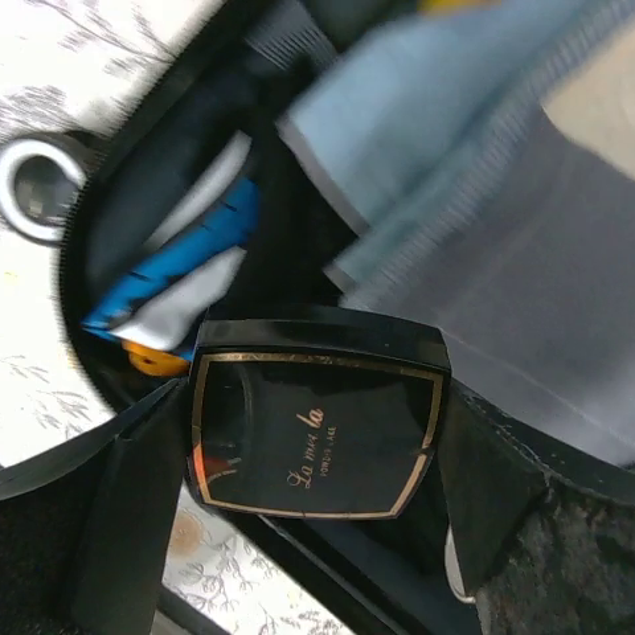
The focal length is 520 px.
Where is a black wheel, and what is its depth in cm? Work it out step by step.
Pixel: (39, 168)
Edge pixels: (18, 232), (51, 133)
Size in the image = sqrt((51 - 18)^2 + (232 - 133)^2) = 104 px
True size ≈ 5.1 cm
Depth = focal length * true size / size in the image = 520 * 5.1 / 104 = 25.5 cm
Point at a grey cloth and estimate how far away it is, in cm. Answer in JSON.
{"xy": [580, 303], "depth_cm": 19.0}
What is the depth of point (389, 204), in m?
0.181
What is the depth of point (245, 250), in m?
0.208
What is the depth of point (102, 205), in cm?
18.5
